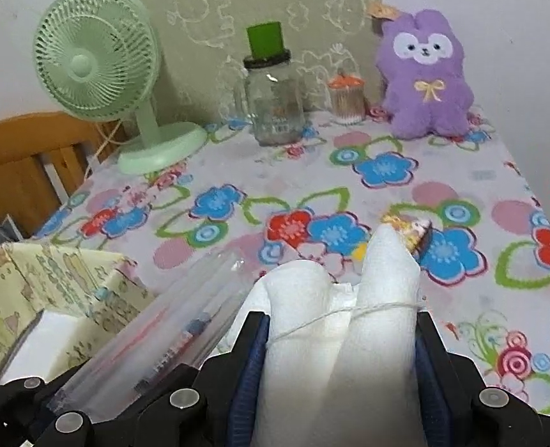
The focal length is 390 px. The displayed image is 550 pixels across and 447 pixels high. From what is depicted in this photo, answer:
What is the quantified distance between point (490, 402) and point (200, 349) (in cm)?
10.2

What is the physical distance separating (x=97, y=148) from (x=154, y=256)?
1.601ft

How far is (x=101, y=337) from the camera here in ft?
0.81

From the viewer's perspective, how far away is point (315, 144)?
1.926 feet

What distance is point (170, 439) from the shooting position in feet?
0.22

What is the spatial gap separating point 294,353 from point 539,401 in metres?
0.22

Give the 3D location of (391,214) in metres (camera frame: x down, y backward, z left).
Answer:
(-0.010, -0.413, -0.125)

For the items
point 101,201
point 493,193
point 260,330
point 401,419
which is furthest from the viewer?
point 101,201

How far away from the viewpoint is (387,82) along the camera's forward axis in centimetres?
56.0

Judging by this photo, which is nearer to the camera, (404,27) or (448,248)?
(448,248)

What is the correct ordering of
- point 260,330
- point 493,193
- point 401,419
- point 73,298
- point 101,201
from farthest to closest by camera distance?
point 101,201, point 493,193, point 73,298, point 260,330, point 401,419

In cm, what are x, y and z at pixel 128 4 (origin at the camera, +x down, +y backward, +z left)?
(-29.6, -45.7, 21.3)

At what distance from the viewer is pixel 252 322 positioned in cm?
11.3

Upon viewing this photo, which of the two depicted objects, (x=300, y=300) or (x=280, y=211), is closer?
(x=300, y=300)

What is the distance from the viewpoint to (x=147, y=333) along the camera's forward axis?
0.433ft

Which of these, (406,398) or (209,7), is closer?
(406,398)

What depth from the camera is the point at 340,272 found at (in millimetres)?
359

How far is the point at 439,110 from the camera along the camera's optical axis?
51.3 cm

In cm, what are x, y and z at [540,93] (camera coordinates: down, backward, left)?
(-24.9, -58.4, -48.5)

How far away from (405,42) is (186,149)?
1.304ft

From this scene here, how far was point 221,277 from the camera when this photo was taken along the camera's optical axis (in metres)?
0.16

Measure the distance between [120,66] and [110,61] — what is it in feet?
0.06
